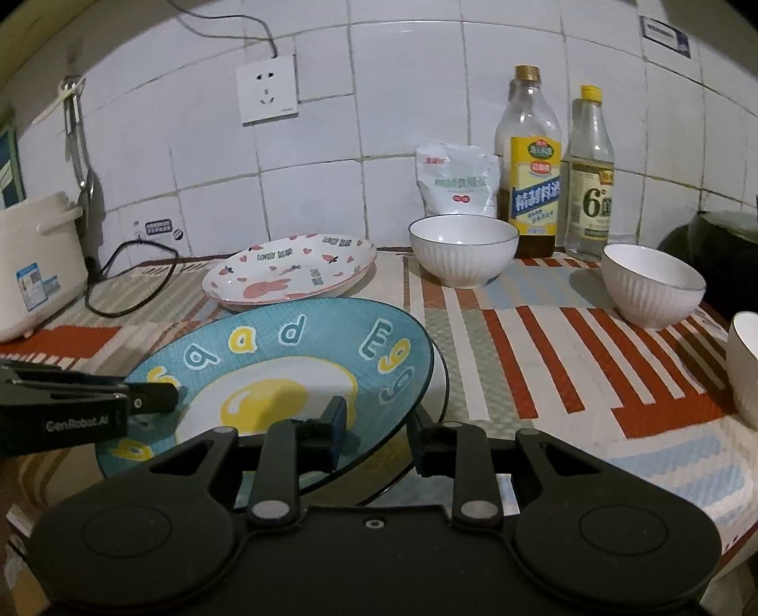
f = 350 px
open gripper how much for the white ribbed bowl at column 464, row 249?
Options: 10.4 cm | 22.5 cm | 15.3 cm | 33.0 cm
10.4 cm
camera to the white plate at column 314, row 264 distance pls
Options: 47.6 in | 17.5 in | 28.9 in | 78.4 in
17.5 in
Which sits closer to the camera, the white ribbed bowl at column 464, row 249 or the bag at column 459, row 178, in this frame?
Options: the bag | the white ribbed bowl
the white ribbed bowl
